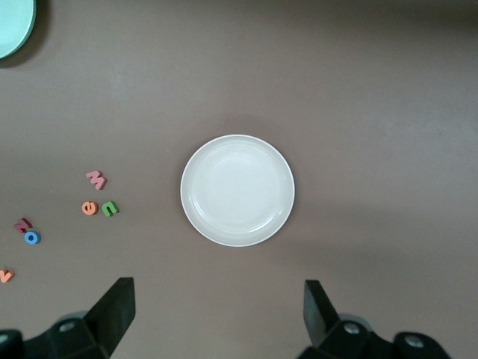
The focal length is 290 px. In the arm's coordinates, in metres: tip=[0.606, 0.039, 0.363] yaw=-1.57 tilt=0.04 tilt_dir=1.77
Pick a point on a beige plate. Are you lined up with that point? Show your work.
Beige plate: at (237, 190)
Spot straight below the gripper: (241, 189)
Error right in the image ≈ -0.007 m
Error up in the image ≈ -0.002 m
Image right, in the arm's axes = (cos(yaw), sin(yaw)) = (cos(-1.57), sin(-1.57)) = (0.001, -1.000)
Image up, in the arm's axes = (-sin(yaw), cos(yaw)) = (1.000, 0.001)
Move = error right × image right + error up × image up = -0.007 × (0.001, -1.000) + (-0.002) × (1.000, 0.001) = (-0.002, 0.007) m
Goal = tip + move = (0.606, 0.039) + (-0.002, 0.007) = (0.604, 0.046) m
Length of the move = √((-0.002)² + 0.007²) = 0.007 m
Lined up (within 0.02 m)? 0.007 < 0.02, so yes
